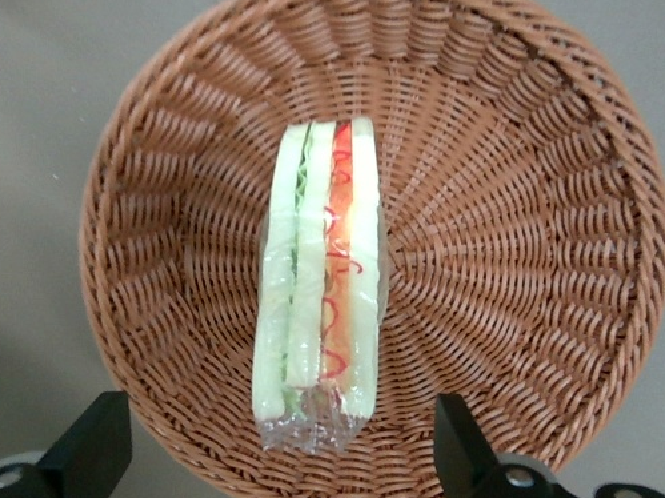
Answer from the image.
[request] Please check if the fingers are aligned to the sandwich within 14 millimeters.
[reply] no
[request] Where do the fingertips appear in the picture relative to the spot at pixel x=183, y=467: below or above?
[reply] The fingertips appear above the spot at pixel x=183, y=467 in the picture.
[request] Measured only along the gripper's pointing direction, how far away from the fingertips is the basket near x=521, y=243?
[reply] About 132 millimeters along the axis.
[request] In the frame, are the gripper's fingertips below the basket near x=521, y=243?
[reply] Yes.
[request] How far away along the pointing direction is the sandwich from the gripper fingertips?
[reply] Estimated 54 millimeters.
